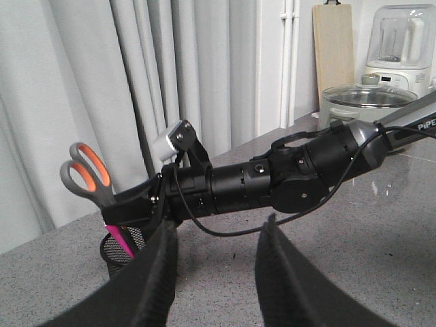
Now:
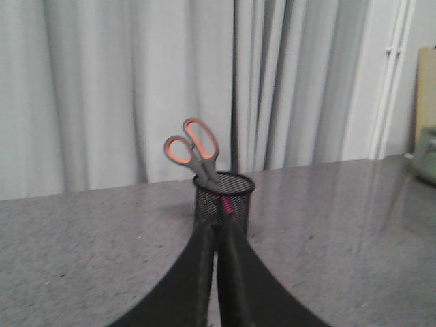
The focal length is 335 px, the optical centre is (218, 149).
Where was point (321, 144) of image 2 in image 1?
[236, 126]
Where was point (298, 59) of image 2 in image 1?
[195, 49]
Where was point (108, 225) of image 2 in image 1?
[14, 312]
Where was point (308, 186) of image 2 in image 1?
hidden
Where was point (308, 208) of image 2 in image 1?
[231, 214]
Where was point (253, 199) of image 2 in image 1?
hidden
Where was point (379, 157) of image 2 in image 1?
[290, 123]
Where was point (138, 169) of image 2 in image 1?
[39, 217]
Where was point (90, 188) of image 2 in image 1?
out of view
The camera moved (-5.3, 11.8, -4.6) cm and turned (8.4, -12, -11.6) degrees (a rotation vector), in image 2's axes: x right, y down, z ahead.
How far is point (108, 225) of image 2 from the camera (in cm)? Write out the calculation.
Same point in image 1: (14, 312)
Lens distortion: small
With the camera's turn undone = (14, 312) rotated by (-8.4, 12, 11.6) degrees = (58, 318)
Disparity in y = 318 − 225 = 93 px
Pixels from centre = 318 − 149 = 169 px
Depth = (focal length × move down − pixels from centre × move ahead) / disparity = (335 × 11.8 − 169 × (-4.6)) / 93 = (3953 − (-777.4)) / 93 = 4730.4 / 93 = 50.9 cm
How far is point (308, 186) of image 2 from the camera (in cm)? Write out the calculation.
Same point in image 1: hidden, so can't triangulate
Depth by eye ≈ 76.6 cm
